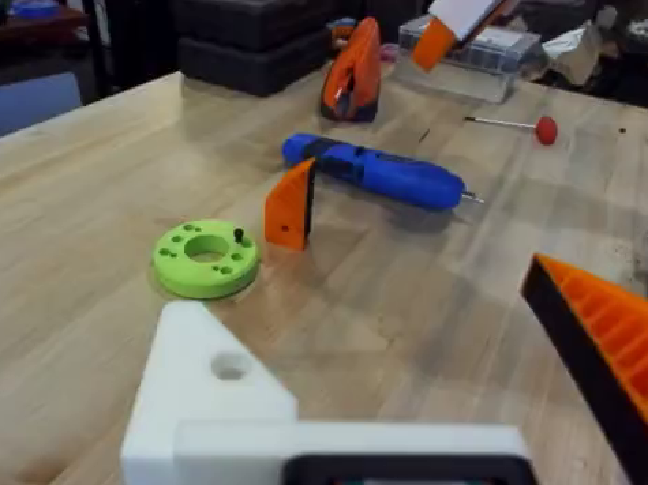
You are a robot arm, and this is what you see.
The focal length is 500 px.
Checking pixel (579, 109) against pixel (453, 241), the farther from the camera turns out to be pixel (579, 109).
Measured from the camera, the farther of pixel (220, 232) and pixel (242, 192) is pixel (242, 192).
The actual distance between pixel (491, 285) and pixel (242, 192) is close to 266 mm.
